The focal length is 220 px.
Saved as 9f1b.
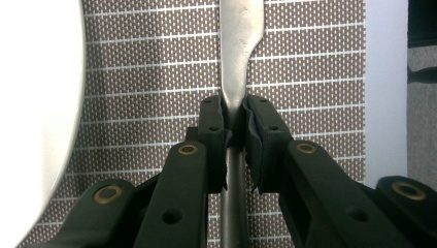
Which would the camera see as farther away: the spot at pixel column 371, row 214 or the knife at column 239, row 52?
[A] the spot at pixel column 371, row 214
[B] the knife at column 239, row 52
B
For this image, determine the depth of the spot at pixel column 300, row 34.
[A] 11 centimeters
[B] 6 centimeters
A
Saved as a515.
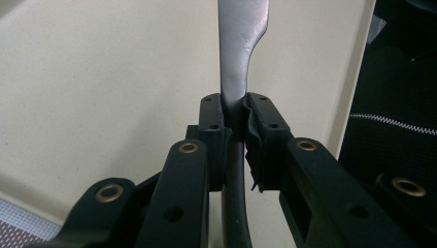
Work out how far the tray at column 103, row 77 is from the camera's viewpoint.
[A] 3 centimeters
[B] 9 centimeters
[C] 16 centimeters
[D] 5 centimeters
C
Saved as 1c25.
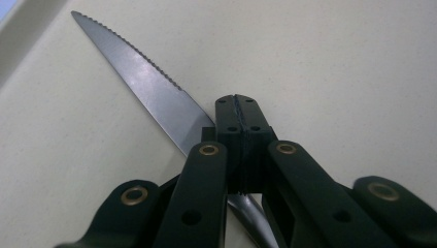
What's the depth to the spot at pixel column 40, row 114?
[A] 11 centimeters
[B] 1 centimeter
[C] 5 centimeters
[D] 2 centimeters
A
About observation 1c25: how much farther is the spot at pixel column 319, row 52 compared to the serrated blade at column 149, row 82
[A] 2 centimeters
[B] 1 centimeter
A
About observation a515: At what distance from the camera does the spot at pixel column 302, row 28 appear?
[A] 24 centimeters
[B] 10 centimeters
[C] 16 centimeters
A
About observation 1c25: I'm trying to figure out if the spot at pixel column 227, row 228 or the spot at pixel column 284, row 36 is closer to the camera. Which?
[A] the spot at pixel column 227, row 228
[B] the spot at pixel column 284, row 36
A
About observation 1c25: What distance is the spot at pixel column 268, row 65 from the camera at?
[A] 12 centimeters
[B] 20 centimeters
A
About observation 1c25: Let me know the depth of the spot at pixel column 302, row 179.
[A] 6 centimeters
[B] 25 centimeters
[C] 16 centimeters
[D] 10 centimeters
A
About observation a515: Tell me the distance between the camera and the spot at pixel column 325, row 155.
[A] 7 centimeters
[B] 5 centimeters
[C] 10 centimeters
A
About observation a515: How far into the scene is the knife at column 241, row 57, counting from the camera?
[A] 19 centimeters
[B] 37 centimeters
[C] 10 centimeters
C
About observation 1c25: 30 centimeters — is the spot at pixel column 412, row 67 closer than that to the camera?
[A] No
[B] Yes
B
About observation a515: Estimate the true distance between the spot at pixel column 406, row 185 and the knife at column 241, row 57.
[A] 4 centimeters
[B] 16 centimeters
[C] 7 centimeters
C
